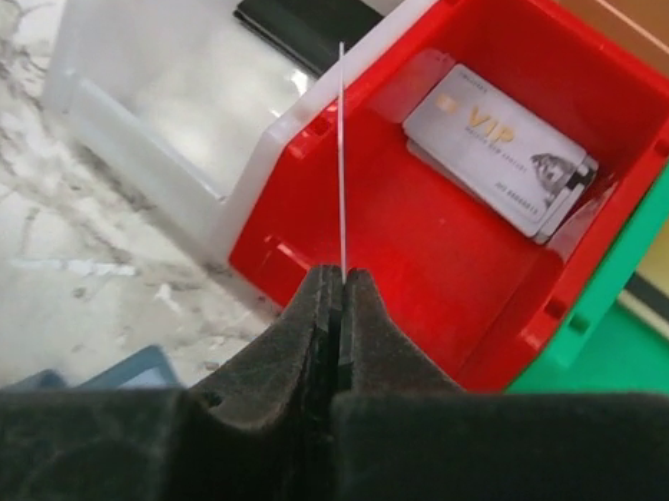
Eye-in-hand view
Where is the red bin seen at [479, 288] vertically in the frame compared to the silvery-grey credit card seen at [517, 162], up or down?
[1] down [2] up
1
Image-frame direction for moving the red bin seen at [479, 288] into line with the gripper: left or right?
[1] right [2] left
2
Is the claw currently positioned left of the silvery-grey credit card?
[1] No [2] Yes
2
